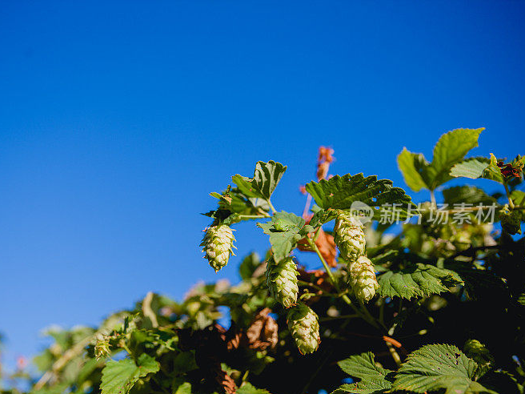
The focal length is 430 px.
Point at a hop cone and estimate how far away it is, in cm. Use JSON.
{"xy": [282, 280], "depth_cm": 30.3}
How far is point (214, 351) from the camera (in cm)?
39.8
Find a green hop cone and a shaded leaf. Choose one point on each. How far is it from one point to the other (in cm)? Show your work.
Green hop cone: pixel (304, 327), depth ≈ 32.1 cm
Shaded leaf: pixel (416, 281), depth ≈ 34.5 cm
Offset across the image ≈ 10.0 cm
Depth offset = 34.5 − 32.1 = 2.4 cm
Total distance = √(offset across the image² + depth offset²) = √(10.0² + 2.4²) = 10.3 cm
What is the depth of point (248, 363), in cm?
40.1
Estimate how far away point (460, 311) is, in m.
0.380
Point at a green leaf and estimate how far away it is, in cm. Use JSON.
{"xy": [357, 192], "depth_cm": 33.9}
